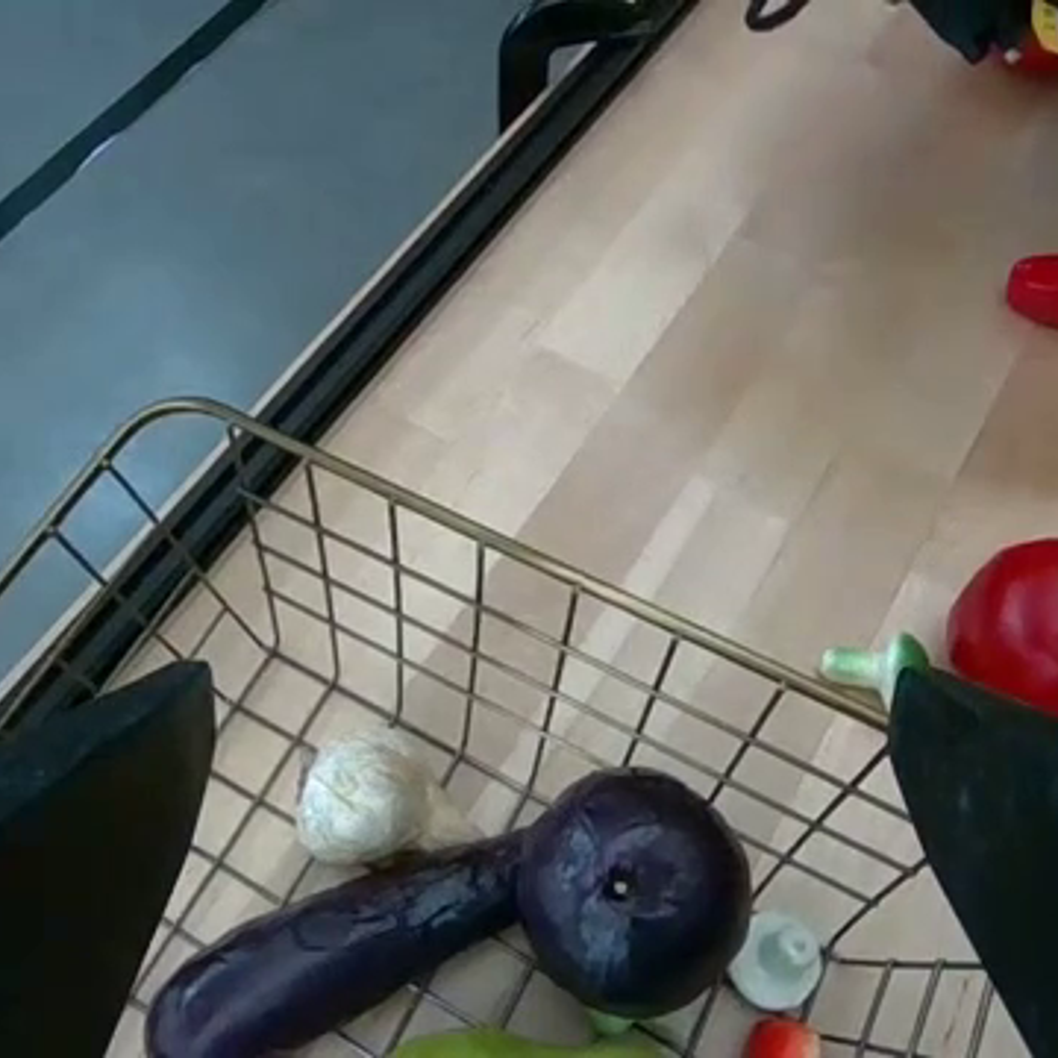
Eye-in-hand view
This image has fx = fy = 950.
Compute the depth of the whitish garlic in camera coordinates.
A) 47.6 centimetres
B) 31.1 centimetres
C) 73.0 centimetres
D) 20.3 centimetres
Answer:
B
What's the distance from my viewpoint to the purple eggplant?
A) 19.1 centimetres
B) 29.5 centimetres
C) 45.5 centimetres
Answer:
B
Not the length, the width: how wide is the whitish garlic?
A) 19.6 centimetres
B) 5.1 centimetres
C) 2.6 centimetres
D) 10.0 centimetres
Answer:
B
